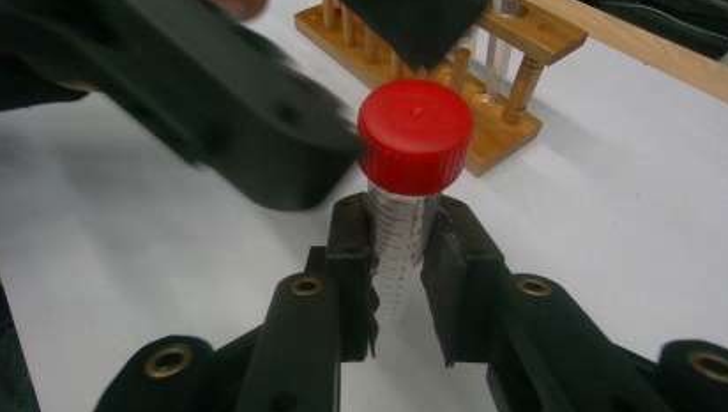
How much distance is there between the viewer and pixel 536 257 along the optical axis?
23.6 centimetres

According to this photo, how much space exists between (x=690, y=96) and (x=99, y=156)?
47.5 cm

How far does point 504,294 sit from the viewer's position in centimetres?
7.0

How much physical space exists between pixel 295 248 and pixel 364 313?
0.16m

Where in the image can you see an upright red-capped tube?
(409,198)

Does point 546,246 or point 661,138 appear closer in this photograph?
point 546,246

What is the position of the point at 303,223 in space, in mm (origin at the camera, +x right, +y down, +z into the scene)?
(-39, 11, 247)

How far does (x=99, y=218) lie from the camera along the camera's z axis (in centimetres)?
24.5

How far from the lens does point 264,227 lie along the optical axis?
9.64 inches

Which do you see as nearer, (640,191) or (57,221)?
(57,221)

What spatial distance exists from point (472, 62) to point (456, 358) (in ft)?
1.05

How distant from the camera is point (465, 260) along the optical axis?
7.4 centimetres

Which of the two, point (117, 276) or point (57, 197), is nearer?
point (117, 276)

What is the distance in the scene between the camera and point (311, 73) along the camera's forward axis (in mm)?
337

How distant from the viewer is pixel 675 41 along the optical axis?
1.46 metres

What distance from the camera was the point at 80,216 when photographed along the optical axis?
0.807ft

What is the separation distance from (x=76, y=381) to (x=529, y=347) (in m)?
0.22

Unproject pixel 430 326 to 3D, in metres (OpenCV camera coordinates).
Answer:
(0.036, 0.066, 0.210)
